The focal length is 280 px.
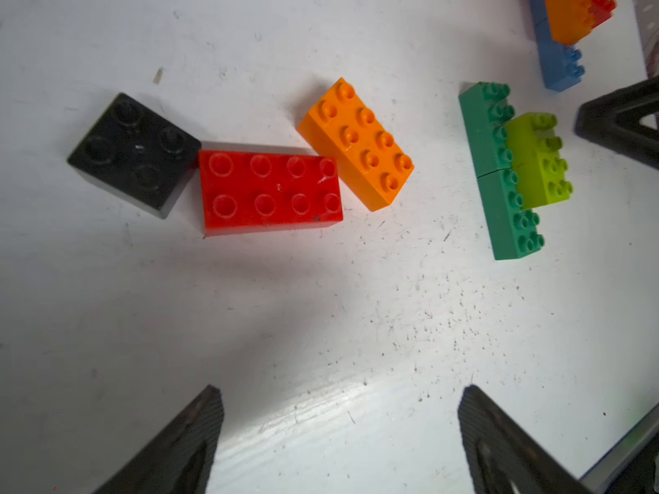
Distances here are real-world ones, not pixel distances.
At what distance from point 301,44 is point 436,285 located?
0.544 feet

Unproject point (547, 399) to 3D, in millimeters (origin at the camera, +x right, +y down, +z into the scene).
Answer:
(183, 120, 228)

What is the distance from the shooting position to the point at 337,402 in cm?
15.0

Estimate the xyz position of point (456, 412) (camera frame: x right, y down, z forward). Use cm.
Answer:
(8.5, 10.4, 18.4)

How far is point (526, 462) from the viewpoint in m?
0.06

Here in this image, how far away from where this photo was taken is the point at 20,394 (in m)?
0.10

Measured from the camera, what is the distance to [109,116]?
0.338 ft

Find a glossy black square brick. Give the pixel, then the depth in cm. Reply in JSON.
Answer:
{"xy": [134, 153], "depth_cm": 10.5}

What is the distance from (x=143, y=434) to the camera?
0.12 m

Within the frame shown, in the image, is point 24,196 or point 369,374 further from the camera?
point 369,374

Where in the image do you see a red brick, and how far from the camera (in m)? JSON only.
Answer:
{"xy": [271, 190], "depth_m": 0.127}

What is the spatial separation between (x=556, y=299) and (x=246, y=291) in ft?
0.90

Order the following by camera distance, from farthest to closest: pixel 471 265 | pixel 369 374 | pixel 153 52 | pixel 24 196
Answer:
pixel 471 265 → pixel 369 374 → pixel 153 52 → pixel 24 196

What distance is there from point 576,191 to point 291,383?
1.120 ft

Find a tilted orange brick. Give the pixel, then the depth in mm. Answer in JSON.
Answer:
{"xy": [356, 143], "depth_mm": 144}

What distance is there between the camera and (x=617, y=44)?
384 mm

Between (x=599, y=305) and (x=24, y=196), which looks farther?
(x=599, y=305)

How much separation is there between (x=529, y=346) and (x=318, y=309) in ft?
0.63

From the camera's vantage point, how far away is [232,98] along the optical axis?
142 millimetres

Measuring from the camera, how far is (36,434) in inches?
4.03
